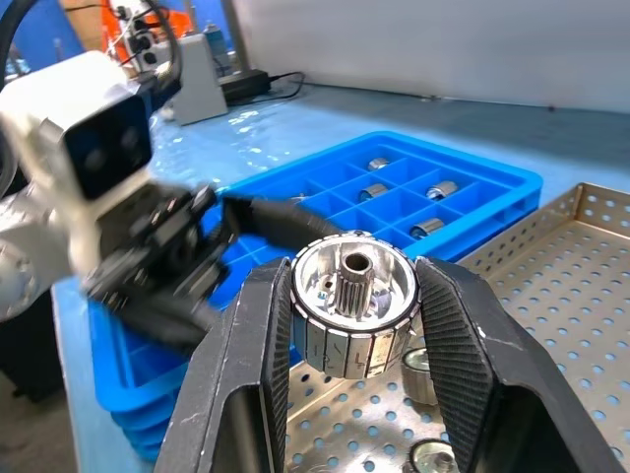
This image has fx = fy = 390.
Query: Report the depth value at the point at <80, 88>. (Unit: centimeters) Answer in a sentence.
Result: Measured from the camera, the point at <80, 88> is 13.9 cm away.
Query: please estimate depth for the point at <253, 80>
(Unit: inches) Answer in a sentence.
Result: The point at <253, 80> lies at roughly 40.0 in from the camera.
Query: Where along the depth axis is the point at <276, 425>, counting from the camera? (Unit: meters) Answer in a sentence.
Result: The camera sees the point at <276, 425> at a depth of 0.062 m.
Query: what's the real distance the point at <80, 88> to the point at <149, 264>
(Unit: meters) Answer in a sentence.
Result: The segment joining the point at <80, 88> and the point at <149, 264> has a length of 0.072 m.
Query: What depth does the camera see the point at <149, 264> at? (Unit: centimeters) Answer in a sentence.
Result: In this image, the depth of the point at <149, 264> is roughly 16.3 cm.
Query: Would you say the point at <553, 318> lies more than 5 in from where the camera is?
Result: Yes.
